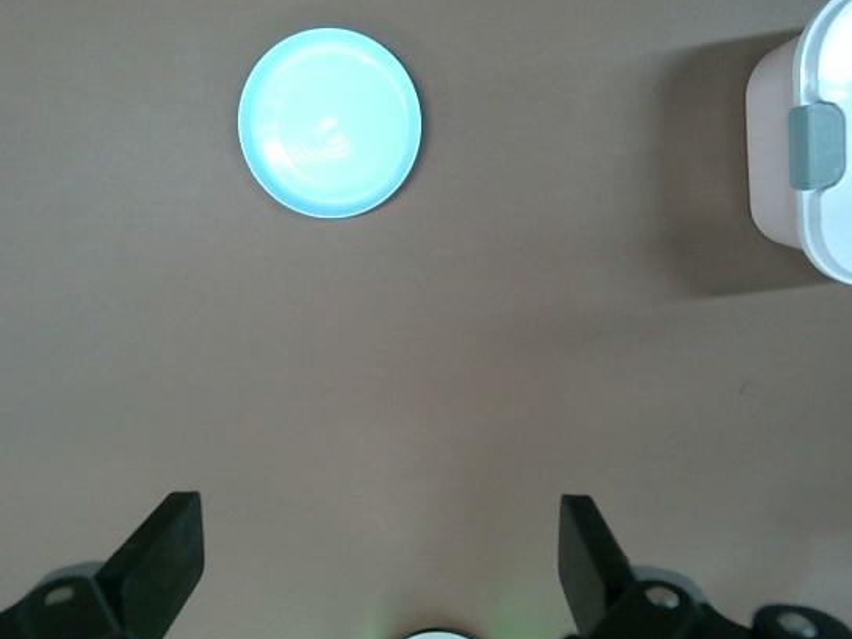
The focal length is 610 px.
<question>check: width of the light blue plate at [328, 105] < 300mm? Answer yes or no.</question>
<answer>Yes</answer>
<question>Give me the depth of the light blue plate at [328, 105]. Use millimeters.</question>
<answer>618mm from the camera.</answer>
